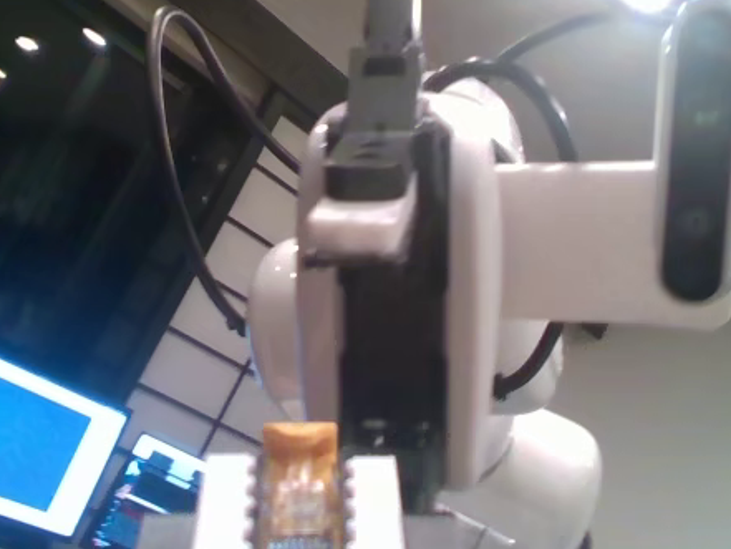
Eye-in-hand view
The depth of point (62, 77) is 2.58 meters.
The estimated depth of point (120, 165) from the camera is 2.71 meters.
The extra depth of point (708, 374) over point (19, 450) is 0.98 meters.
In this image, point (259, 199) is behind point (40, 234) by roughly 0.41 meters.
